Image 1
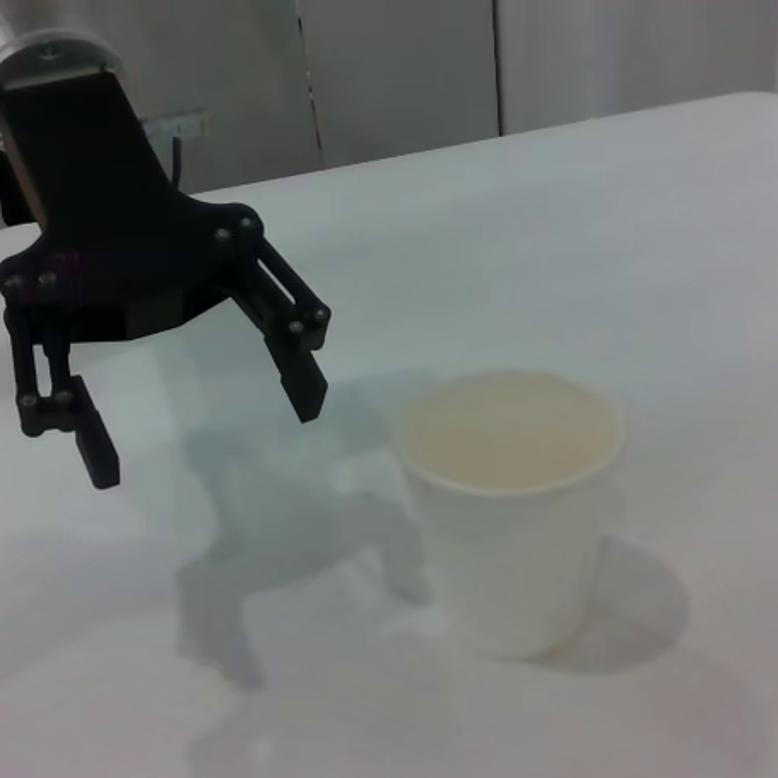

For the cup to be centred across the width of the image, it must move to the left.
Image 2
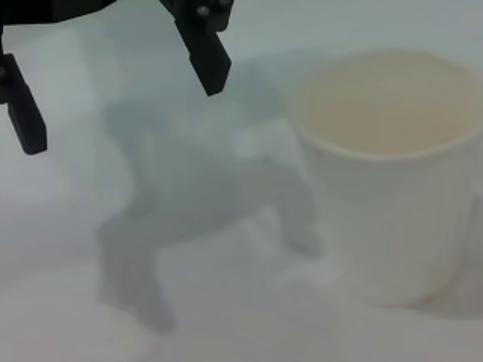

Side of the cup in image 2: right.
